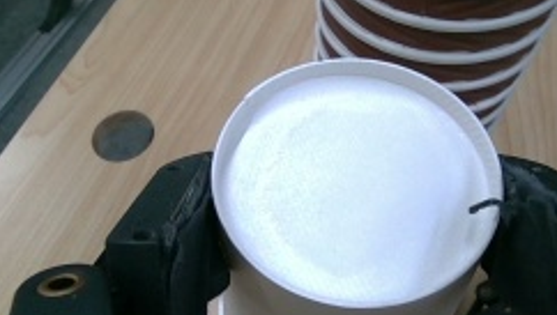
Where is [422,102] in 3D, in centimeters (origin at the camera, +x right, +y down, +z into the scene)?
(3.1, -1.2, 10.7)

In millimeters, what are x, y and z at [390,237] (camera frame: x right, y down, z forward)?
(20, 15, 90)

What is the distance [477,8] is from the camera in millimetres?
154

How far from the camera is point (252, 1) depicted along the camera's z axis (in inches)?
18.88

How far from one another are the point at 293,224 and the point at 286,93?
31mm

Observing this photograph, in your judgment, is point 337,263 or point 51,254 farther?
point 51,254

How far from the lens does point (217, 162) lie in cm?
9.4

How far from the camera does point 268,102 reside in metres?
0.105

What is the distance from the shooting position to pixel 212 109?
0.413 meters

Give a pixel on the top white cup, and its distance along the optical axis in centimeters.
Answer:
(355, 242), 8.9 centimeters

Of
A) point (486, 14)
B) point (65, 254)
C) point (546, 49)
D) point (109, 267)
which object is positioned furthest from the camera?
point (546, 49)

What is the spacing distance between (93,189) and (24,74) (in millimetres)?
1111

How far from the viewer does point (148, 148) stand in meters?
0.397

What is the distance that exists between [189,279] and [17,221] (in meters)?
0.338

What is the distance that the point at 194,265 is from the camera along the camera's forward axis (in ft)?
0.270

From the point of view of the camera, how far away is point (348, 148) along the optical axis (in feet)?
0.328

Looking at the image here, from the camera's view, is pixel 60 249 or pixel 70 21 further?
pixel 70 21

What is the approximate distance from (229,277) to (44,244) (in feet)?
0.996
